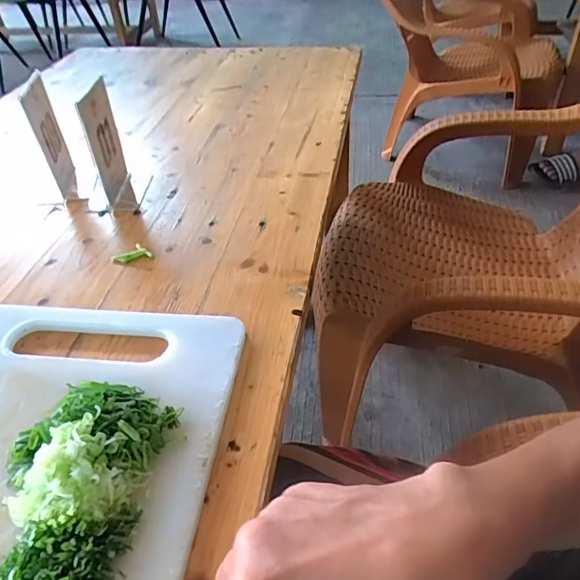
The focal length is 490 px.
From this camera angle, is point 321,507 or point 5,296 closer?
point 321,507

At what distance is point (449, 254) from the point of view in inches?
38.73

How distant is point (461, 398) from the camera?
41.46 inches

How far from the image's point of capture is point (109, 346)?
403mm

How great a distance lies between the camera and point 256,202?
21.66 inches

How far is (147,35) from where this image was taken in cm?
250.5

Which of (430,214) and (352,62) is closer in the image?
(352,62)

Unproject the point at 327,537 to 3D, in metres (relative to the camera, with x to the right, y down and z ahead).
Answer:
(0.015, 0.096, 0.192)

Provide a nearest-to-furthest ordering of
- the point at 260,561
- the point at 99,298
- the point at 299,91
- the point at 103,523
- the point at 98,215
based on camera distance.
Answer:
the point at 260,561
the point at 103,523
the point at 99,298
the point at 98,215
the point at 299,91

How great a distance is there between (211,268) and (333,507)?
30.8 centimetres

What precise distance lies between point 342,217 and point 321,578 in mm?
845

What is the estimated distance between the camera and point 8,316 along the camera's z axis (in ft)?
1.358

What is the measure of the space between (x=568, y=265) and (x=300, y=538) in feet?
2.962

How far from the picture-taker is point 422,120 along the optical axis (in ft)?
6.571

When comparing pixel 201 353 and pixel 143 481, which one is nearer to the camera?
pixel 143 481

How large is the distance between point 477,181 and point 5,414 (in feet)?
5.326

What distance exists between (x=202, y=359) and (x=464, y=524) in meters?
0.230

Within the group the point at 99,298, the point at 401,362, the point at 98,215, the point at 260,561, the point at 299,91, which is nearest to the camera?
the point at 260,561

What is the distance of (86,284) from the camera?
0.461 meters

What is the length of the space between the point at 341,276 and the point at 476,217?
1.226 feet

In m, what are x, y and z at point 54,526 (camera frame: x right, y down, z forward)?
(-0.128, 0.128, 0.268)

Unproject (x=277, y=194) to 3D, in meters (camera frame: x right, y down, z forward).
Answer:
(-0.014, -0.109, 0.563)

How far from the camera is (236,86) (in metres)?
0.797
